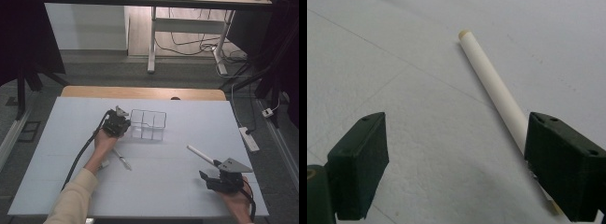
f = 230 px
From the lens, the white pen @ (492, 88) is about 0.159m away.
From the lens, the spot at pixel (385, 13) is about 0.211m away.
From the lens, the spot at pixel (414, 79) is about 0.164m away.
